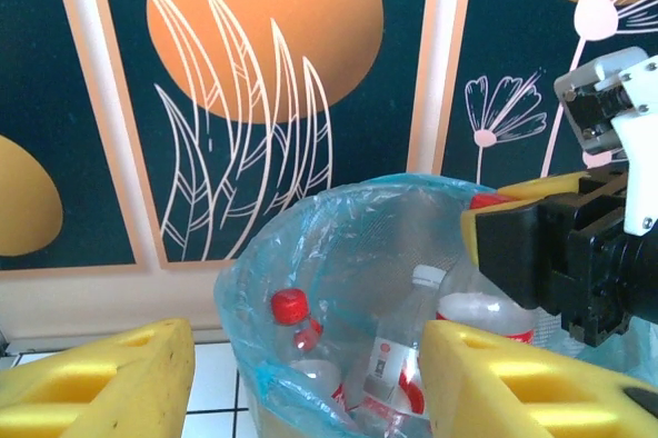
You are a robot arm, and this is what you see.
If someone viewed this photo upside down, would the bottle located at (395, 388) look lower than the white cap located at (427, 275) to them? no
With y measured upward from the image's bottom edge, which of the bottle located at (395, 388) or the white cap located at (427, 275) comes first when sorting by y descending? the white cap
If you push the bottle located at (395, 388) sideways from its left side, as seen from the camera, does it move away from the gripper or toward the gripper? away from the gripper
